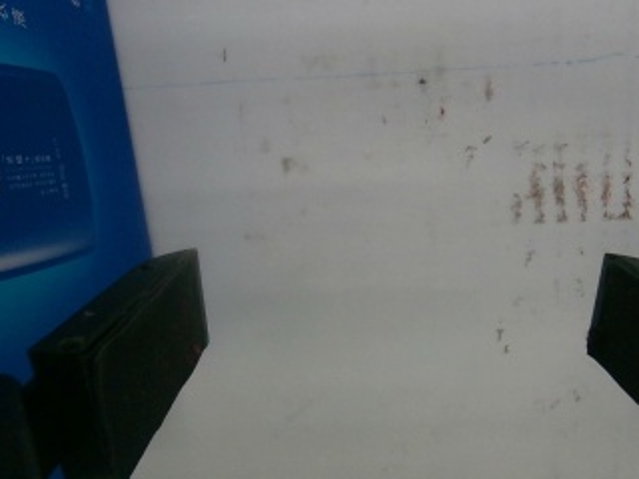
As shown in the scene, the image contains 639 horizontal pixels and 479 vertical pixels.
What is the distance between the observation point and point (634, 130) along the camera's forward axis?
19.9cm

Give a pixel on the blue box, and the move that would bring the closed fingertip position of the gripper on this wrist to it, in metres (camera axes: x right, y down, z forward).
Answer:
(18,180), offset (-0.114, -0.026, 0.033)

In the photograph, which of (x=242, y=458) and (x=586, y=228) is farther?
(x=242, y=458)

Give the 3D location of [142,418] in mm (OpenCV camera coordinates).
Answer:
(-29, 29, 73)

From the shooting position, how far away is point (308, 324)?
23.6cm

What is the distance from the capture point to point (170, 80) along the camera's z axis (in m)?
0.21

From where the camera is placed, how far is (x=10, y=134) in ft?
0.47

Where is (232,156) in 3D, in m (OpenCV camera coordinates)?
(-0.043, -0.041, 0.220)

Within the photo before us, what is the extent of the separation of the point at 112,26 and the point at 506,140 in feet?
0.64

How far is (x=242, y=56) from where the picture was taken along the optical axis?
0.685 feet

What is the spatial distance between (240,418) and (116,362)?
0.678ft

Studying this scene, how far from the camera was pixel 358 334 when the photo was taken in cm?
23.5

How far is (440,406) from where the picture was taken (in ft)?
0.79

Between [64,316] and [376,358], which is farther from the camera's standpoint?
[376,358]

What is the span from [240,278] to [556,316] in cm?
17.0

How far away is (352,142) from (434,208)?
0.05 meters

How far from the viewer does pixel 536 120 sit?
20.2cm
